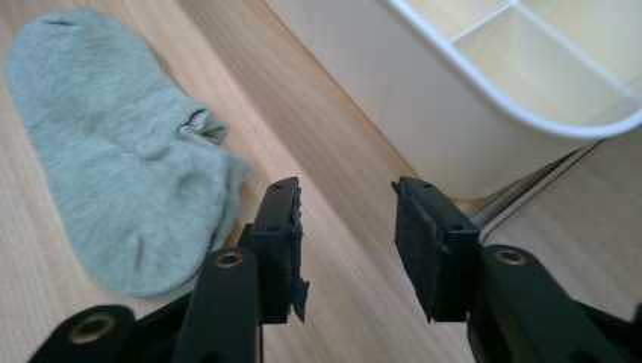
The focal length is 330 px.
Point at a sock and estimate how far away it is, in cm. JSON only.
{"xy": [143, 177], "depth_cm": 15.2}
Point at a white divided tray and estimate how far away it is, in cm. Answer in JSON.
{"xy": [506, 70], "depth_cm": 17.9}
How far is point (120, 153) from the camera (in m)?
0.154
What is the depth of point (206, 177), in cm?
15.1
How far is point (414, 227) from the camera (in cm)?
8.5
